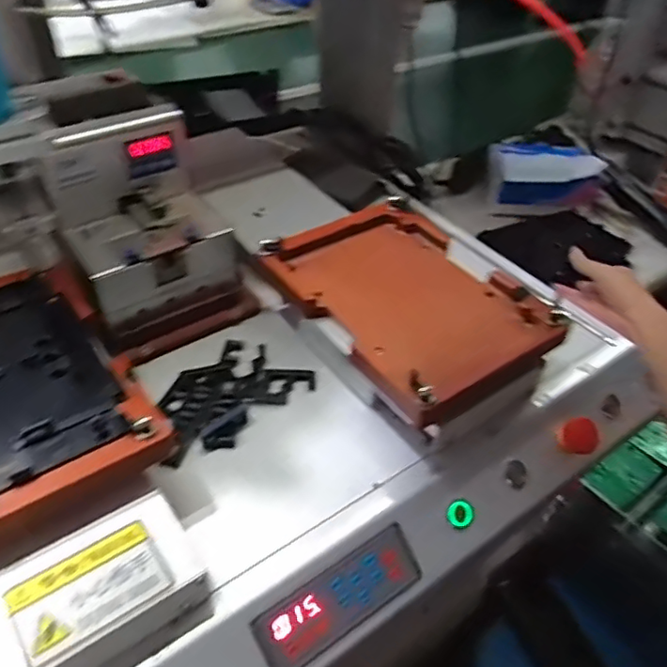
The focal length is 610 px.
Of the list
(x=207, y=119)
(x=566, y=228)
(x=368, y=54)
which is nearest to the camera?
(x=368, y=54)

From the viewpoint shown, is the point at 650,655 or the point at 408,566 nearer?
the point at 408,566

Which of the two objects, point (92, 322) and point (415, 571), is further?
point (92, 322)

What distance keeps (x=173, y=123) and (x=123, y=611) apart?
372 mm

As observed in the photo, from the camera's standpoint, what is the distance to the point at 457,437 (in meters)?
0.466

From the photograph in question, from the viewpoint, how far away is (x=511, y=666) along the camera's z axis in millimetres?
750

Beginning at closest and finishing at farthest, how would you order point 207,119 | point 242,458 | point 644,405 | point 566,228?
point 242,458 → point 644,405 → point 566,228 → point 207,119

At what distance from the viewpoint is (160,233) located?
519mm

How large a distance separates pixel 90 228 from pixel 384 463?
1.008 ft

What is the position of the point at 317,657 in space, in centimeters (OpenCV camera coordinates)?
(-1.0, 19.9, 37.4)

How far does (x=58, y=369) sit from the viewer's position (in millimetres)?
424

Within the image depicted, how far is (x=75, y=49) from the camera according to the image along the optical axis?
45.44 inches

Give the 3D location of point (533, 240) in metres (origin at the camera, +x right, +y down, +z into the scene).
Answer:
(0.269, -0.126, 0.823)

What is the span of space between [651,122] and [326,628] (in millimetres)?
922

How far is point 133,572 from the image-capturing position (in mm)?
347

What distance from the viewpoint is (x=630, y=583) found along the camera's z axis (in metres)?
0.799

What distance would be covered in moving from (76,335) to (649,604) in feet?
2.512

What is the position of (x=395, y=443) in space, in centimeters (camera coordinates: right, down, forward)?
(4.7, 8.4, 46.2)

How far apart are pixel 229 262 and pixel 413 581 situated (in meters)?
0.308

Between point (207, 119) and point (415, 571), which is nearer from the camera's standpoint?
point (415, 571)

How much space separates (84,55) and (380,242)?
3.056 ft

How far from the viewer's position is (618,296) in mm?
673

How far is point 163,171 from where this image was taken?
53.4 cm
